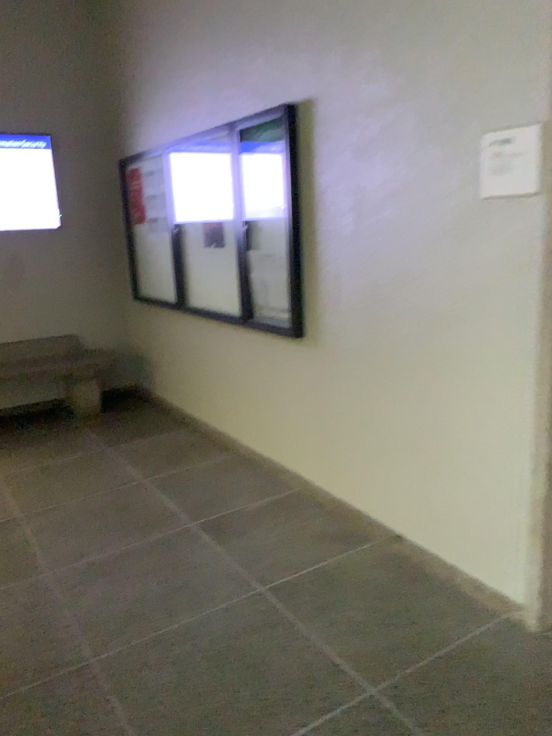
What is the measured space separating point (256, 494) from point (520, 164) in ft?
7.02

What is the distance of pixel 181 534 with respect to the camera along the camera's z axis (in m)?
2.93

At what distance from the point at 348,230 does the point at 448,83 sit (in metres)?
0.76

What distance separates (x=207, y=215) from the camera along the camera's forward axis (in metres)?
3.87

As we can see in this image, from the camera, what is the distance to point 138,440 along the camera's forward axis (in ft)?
14.0

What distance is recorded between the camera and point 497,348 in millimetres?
2127

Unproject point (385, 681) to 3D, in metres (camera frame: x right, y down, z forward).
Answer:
(0.35, 1.02, 1.94)

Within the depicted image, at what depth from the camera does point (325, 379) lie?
308cm

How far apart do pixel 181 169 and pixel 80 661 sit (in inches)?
120

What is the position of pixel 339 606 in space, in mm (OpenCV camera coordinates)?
(246, 941, 2330)

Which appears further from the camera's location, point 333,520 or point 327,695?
point 333,520

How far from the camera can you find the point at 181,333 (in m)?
4.56

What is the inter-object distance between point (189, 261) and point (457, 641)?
2939mm

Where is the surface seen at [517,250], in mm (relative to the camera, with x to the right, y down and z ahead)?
(793, -359, 1995)

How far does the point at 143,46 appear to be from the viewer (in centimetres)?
438

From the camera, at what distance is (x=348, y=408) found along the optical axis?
294 cm

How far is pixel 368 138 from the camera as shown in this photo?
8.28 ft

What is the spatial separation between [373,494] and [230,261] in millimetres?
1672

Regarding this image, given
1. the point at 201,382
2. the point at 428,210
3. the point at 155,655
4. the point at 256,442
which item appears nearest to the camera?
the point at 155,655

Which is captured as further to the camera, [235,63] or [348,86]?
[235,63]

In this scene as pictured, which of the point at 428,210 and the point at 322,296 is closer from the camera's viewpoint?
the point at 428,210

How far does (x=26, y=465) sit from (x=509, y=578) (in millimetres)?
2955

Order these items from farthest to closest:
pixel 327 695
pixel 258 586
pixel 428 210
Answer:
pixel 258 586, pixel 428 210, pixel 327 695
